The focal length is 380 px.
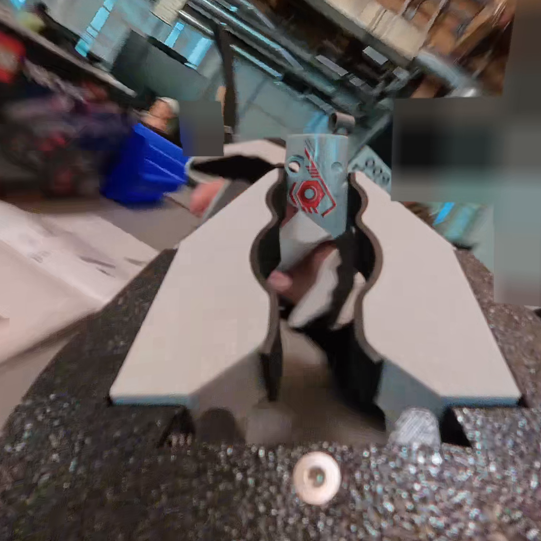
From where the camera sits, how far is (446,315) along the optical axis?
0.251 feet

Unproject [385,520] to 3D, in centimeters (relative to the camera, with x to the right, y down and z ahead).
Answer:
(1.4, 2.9, 5.0)

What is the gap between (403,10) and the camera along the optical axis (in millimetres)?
3431

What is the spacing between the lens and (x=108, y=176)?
1.810 feet

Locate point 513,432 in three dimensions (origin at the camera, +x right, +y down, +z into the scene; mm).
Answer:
(38, 24, 59)

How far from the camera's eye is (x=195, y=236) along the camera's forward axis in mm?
103

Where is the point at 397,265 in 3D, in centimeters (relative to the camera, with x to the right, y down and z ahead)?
(3.1, -0.2, 8.8)

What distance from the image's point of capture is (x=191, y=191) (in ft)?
3.428

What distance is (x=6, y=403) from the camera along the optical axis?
0.194 m

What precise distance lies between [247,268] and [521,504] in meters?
0.063

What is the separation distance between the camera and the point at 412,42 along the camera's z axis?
3.389 metres

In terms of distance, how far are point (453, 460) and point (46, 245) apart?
0.314 metres

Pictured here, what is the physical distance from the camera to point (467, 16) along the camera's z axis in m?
3.406

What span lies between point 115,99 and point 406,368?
0.454 metres

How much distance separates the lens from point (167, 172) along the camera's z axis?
735 millimetres
